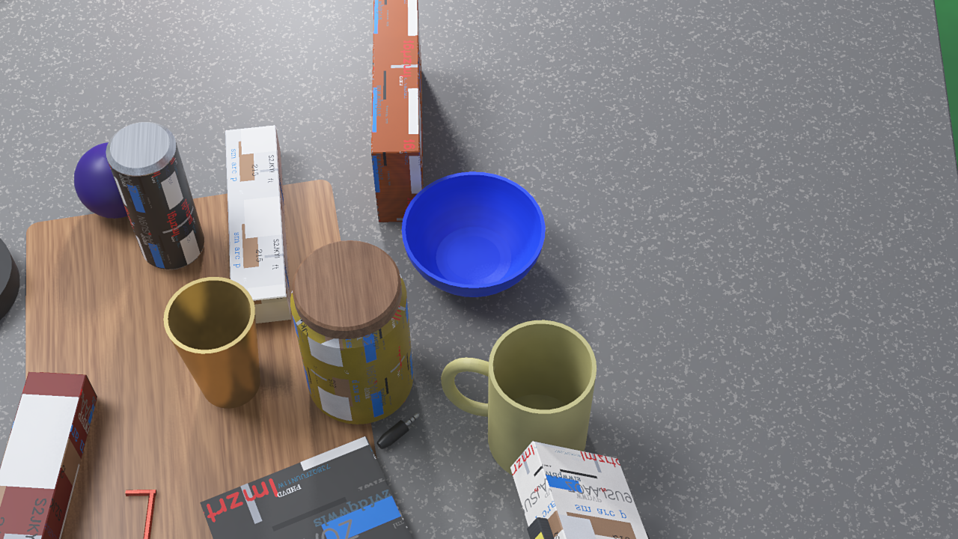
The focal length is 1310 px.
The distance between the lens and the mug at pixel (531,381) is 1008 mm.
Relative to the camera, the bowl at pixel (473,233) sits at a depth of 1112 mm.
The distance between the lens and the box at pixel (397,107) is 1073 mm.
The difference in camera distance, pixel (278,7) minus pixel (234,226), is 193 mm.
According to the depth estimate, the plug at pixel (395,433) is 1000 mm from the camera.
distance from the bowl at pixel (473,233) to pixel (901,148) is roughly 394 mm
